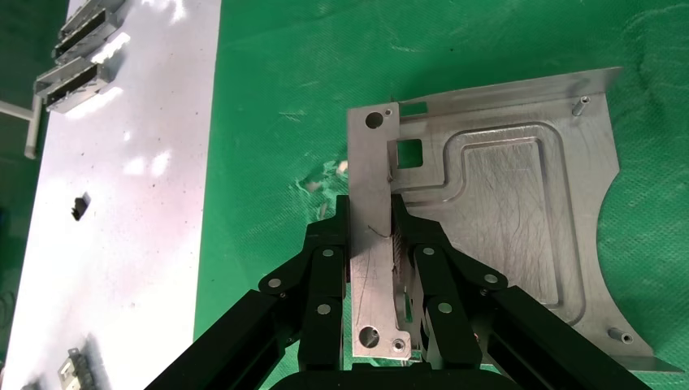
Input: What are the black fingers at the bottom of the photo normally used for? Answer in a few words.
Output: Gripping and holding objects.
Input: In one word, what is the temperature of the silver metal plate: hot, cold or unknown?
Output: Unknown
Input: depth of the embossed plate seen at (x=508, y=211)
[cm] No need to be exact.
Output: 17 cm
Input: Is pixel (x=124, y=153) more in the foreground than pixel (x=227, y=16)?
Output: nope
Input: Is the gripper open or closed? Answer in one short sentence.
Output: The gripper is closed on the edge of a metal part.
